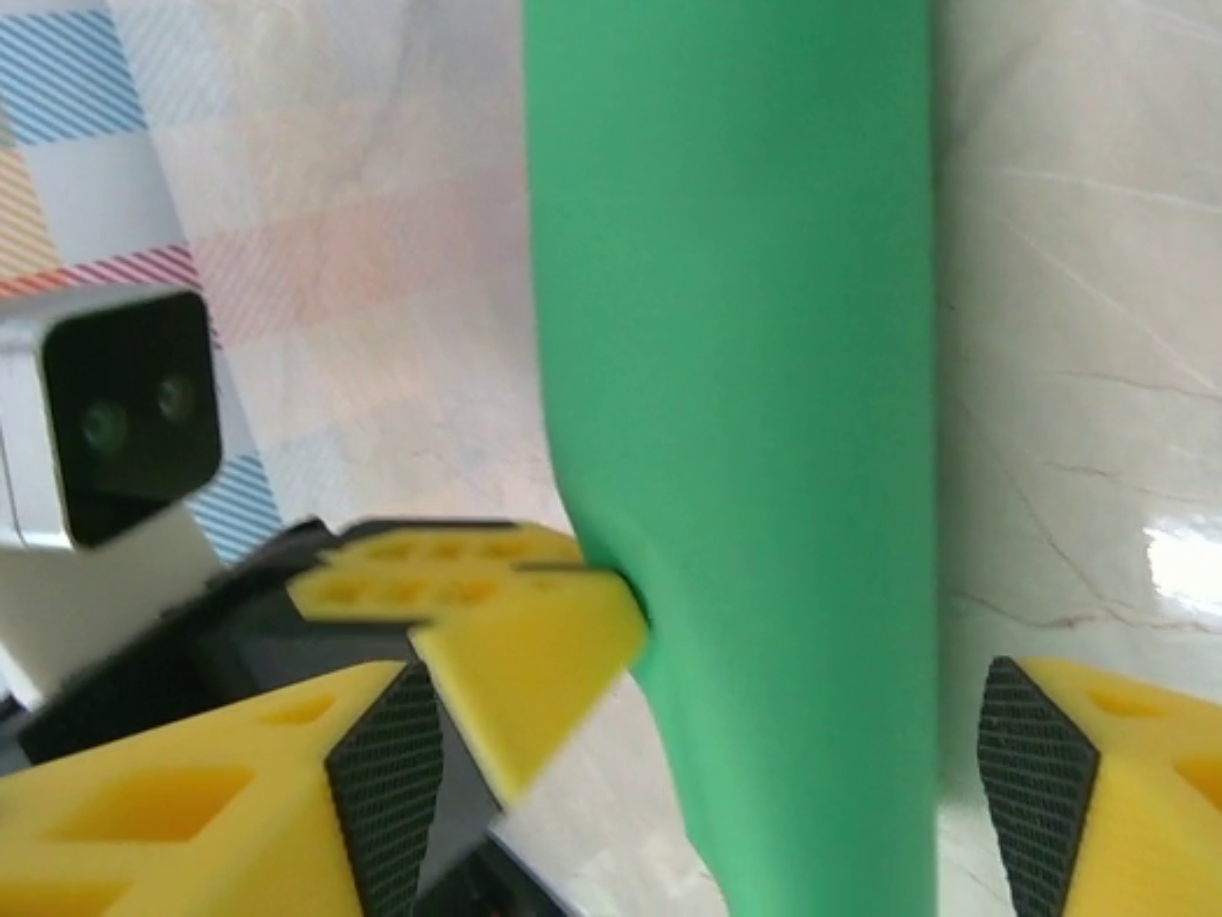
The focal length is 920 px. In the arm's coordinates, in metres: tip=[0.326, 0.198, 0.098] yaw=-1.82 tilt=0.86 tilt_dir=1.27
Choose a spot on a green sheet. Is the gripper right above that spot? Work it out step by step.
Green sheet: at (728, 1)
Going straight down, the gripper lands at: (1124, 429)
Gap right in the image ≈ -0.051 m
Gap up in the image ≈ 0.063 m
Image right, in the arm's axes = (cos(yaw), sin(yaw)) = (cos(-1.82), sin(-1.82)) = (-0.247, -0.969)
Image up, in the arm's axes = (-sin(yaw), cos(yaw)) = (0.969, -0.247)
Move = gap right × image right + gap up × image up = -0.051 × (-0.247, -0.969) + 0.063 × (0.969, -0.247) = (0.074, 0.034) m
Target = tip + move = (0.326, 0.198) + (0.074, 0.034) = (0.400, 0.232) m
Distance to move = √(0.074² + 0.034²) = 0.081 m
Lined up (within 0.02 m)? 0.081 ≥ 0.02, so no
